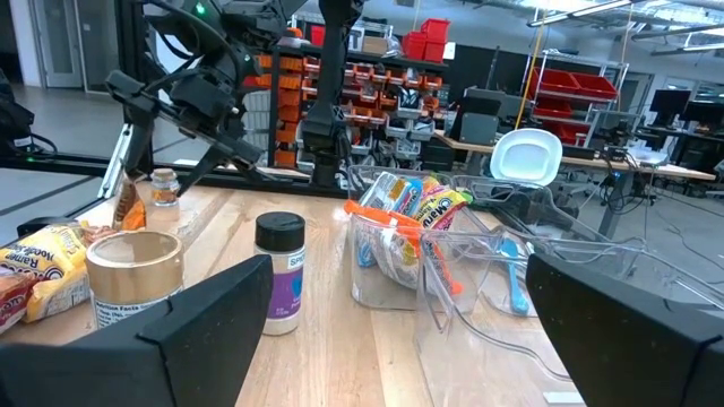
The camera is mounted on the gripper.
- required lateral move for the seasoning jar located at [279, 225]: left
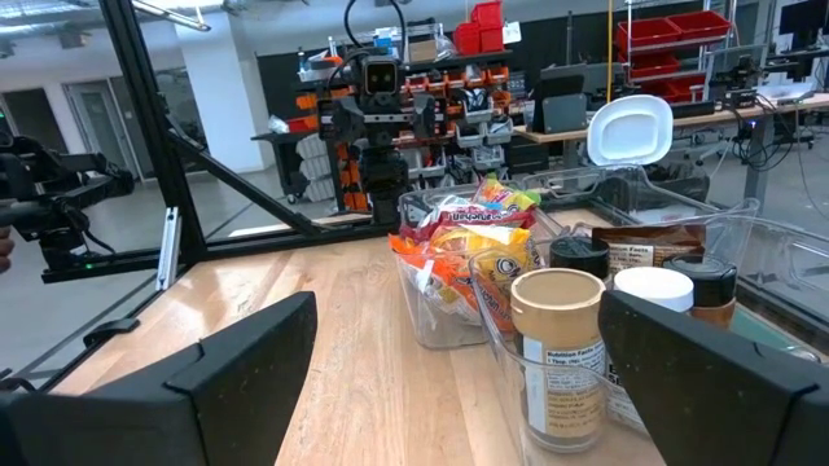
- required lateral move for the brown pouch: right
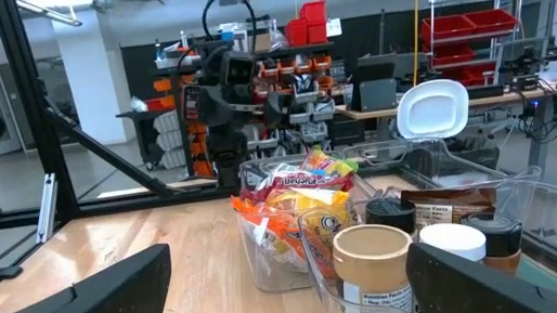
- required lateral move for the brown pouch: right
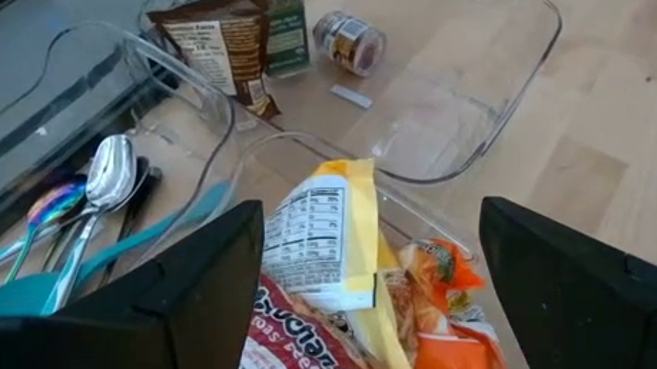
- required lateral move for the orange bag located at [460, 356]: right
